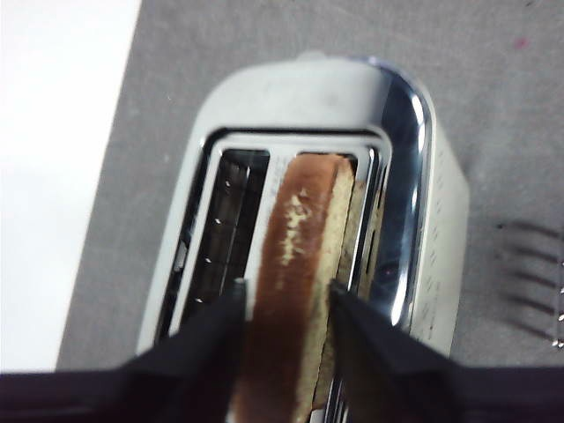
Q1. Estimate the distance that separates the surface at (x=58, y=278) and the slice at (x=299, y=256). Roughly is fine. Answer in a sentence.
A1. The slice at (x=299, y=256) lies at a distance from the surface at (x=58, y=278) of about 54 cm.

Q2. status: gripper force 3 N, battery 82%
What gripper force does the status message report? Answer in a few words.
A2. 3 N

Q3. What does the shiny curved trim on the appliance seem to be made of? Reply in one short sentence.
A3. It looks like polished, chrome-like metal.

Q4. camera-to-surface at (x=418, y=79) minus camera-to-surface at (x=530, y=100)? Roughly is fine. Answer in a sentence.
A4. The surface at (x=418, y=79) sits deeper in the scene than the surface at (x=530, y=100), by 5 cm.

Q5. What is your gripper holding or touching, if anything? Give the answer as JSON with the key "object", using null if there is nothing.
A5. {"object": "slice of bread"}

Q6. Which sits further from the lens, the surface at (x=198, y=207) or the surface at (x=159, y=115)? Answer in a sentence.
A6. Between the surface at (x=159, y=115) and the surface at (x=198, y=207), the object deeper in the scene is the surface at (x=159, y=115).

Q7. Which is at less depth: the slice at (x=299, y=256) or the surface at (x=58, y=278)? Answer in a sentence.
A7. In this photo, of the slice at (x=299, y=256) and the surface at (x=58, y=278), the one closer to the camera is the slice at (x=299, y=256).

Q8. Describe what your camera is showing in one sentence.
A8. A slice of bread with a brown crust is at one slot of a white and silver toaster on a grey surface, with dark gripper fingers at the bottom of the view.

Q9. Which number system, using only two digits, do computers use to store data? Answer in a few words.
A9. The binary system

